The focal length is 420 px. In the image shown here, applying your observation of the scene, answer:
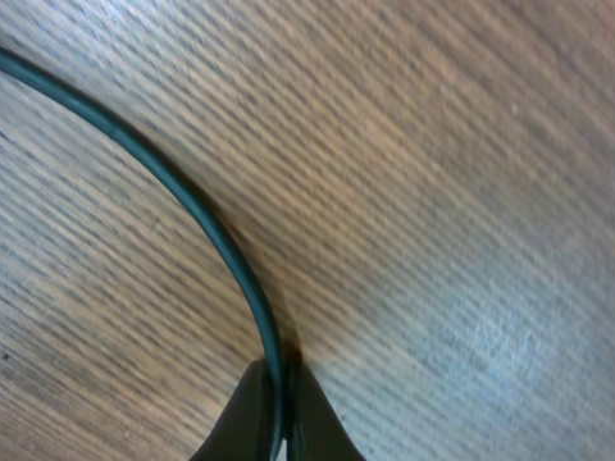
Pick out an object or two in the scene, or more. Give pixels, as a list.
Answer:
- cable (171, 181)

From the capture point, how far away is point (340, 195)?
0.086 metres

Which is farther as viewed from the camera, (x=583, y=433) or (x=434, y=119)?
(x=583, y=433)

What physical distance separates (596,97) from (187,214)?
3.27 inches

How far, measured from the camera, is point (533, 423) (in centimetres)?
10.3

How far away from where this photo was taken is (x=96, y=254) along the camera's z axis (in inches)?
3.46

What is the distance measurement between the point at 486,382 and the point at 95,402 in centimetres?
9.4

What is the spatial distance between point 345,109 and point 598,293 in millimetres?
68

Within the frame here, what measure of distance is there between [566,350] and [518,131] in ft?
0.170

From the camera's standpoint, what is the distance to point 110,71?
77 millimetres

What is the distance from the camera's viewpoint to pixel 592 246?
0.091 m

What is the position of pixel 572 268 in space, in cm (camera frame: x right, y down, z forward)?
(5.6, 0.8, 9.2)

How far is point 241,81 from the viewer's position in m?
0.079

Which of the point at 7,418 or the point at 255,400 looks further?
the point at 7,418

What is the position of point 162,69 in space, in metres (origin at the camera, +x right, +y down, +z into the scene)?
(-0.028, -0.031, 0.078)

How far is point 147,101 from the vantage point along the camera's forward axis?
0.079m

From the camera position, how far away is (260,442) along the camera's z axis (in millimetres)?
66
